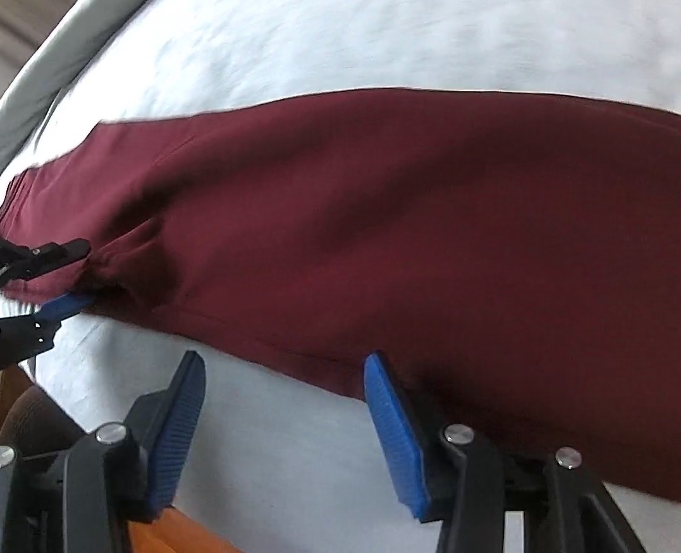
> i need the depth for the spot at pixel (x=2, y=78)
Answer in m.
0.945 m.
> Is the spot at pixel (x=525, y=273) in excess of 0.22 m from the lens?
No.
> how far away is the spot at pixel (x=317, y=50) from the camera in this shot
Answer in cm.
27.1 cm.
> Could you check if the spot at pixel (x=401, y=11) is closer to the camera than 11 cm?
No.
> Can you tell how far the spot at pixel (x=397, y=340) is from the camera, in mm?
160 mm.
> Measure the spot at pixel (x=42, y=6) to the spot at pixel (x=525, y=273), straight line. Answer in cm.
177.9 cm.
